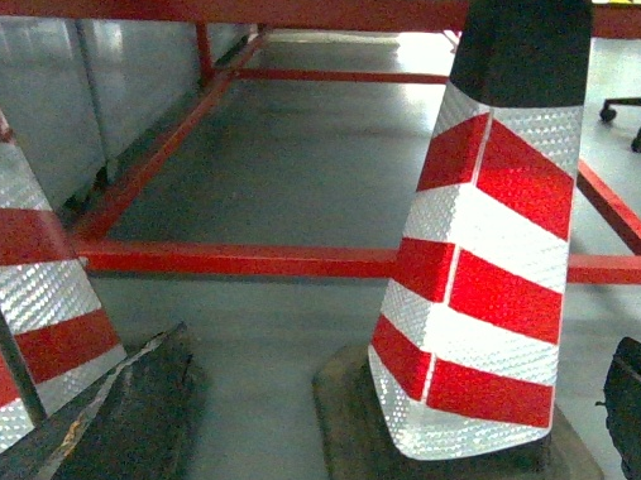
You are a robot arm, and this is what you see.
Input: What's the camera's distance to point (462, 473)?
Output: It's 24.3 inches away.
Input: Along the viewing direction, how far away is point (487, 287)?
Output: It's roughly 19.9 inches from the lens.
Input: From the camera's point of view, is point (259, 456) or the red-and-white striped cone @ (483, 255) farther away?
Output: Looks like point (259, 456).
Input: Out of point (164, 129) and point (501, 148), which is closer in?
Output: That's point (501, 148).
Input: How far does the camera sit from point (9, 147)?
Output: Roughly 19.8 inches from the viewpoint.
